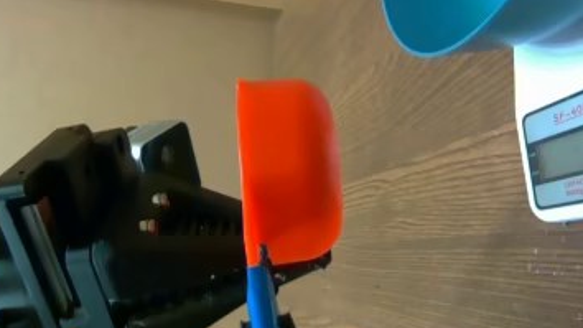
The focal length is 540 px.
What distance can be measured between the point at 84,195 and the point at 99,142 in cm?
2.5

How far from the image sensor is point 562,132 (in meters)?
0.310

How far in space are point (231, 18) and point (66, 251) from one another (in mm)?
905

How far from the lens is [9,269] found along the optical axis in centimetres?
17.3

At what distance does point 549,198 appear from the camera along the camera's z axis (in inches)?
12.54

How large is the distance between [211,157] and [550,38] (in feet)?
2.454

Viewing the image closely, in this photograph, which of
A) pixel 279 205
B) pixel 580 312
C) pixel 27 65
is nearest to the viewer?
pixel 279 205

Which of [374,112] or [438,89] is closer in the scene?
[438,89]

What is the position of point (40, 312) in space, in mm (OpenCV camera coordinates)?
(-85, 50, 168)

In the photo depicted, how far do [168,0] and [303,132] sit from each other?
896 millimetres

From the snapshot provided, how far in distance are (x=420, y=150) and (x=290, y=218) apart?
0.346m

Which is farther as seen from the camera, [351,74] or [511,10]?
[351,74]

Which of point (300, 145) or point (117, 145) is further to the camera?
point (117, 145)

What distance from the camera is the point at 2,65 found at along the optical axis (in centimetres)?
88.0

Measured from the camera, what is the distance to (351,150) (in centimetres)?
63.5

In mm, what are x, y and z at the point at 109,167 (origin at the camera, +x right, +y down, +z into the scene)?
(-69, 1, 197)

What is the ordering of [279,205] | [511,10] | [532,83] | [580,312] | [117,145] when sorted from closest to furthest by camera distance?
[279,205], [117,145], [511,10], [580,312], [532,83]

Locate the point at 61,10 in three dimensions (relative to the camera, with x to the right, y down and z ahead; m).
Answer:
(-0.403, -0.270, 0.916)

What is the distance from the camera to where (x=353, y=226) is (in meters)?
0.607

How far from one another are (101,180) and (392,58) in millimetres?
417

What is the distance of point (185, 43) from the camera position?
98.5 cm

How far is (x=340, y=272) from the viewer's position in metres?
0.630

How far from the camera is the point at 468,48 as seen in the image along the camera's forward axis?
26.7 centimetres
